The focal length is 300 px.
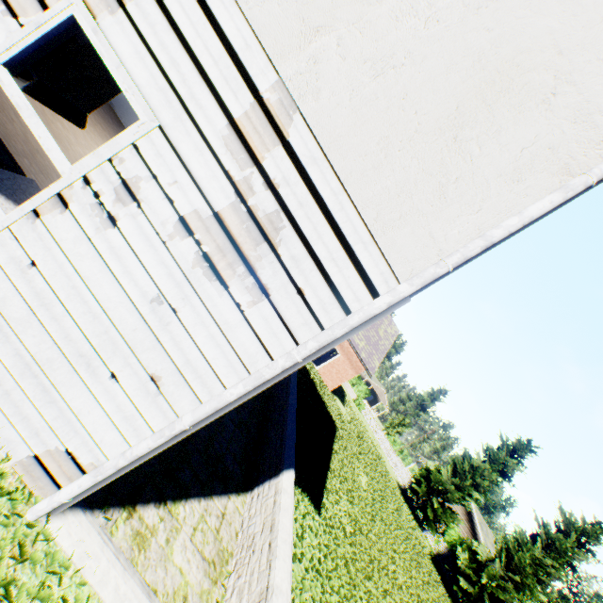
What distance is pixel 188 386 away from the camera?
244 centimetres

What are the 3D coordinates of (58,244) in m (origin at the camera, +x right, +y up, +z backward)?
(-1.86, 0.44, -2.31)

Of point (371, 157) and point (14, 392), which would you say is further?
point (14, 392)

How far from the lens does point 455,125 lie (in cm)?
223

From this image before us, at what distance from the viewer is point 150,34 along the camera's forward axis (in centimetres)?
216

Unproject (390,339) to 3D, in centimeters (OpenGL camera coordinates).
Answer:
(780, -334, -2641)

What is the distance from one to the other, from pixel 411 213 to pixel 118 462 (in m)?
2.98

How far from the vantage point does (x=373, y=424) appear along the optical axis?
1704 inches

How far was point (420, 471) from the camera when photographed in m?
28.1

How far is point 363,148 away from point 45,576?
4056 mm

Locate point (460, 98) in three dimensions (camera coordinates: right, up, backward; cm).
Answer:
(116, 149, -221)

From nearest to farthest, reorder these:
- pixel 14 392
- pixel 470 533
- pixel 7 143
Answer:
1. pixel 14 392
2. pixel 7 143
3. pixel 470 533

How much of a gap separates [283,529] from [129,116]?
14204 millimetres

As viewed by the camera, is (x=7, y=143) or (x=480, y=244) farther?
(x=7, y=143)

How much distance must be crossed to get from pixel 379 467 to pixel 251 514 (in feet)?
71.9

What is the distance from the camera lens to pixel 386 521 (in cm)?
1508

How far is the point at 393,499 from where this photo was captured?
2080 centimetres

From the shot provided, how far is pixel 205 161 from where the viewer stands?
2.25 m

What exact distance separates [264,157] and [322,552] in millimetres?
8331

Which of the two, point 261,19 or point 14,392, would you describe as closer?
point 261,19

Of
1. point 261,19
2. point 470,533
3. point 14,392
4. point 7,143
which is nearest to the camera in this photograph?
point 261,19

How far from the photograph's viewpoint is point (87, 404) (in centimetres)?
245

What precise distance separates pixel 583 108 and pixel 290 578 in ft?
17.9
